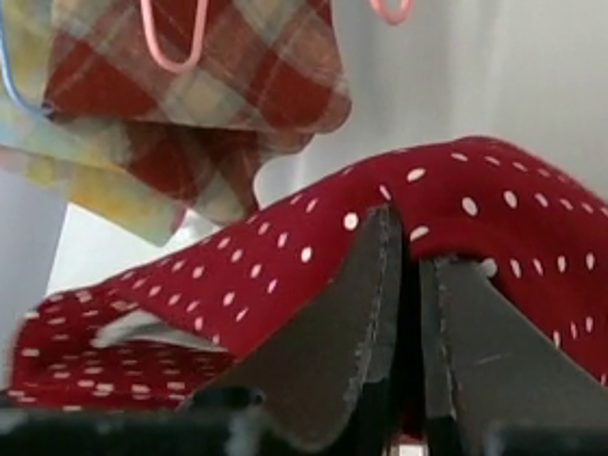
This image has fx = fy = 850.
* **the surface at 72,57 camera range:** 49.8 cm
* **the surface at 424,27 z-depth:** 79.9 cm
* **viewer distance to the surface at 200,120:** 53.9 cm
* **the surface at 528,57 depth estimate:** 72.1 cm
